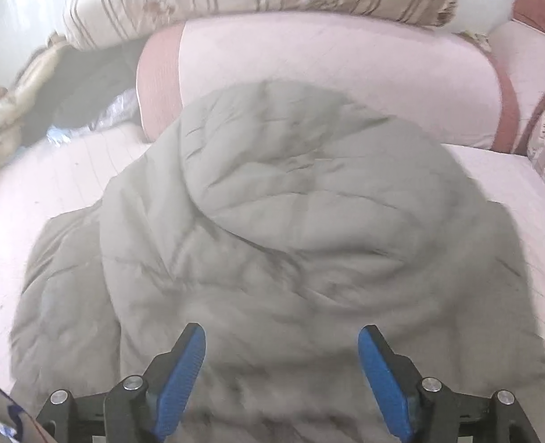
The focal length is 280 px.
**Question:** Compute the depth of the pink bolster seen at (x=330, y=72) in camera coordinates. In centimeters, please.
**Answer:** roughly 39.8 cm

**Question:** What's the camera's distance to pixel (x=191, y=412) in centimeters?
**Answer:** roughly 14.7 cm

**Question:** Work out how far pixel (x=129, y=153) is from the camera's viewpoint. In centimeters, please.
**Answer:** roughly 42.2 cm

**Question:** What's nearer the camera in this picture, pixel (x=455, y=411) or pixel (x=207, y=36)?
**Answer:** pixel (x=455, y=411)

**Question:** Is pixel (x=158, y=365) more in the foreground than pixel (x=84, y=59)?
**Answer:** yes

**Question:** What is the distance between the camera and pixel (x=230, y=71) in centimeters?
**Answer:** roughly 39.4 cm

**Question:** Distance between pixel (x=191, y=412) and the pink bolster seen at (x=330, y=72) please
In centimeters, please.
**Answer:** roughly 47.4 cm

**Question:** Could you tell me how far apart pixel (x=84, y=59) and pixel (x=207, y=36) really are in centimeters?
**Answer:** roughly 31.4 cm

